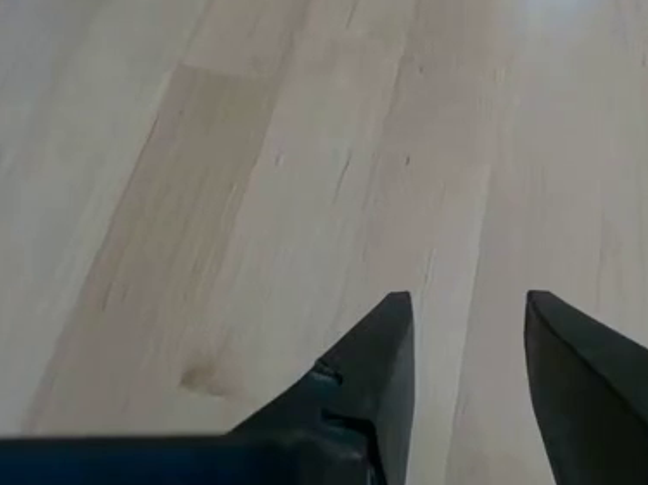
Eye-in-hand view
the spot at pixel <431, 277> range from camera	20.6 centimeters
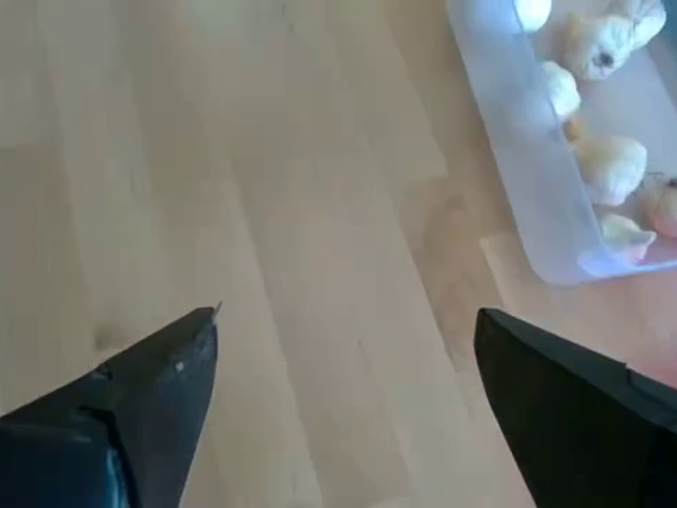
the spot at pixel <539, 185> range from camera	29.4 centimeters
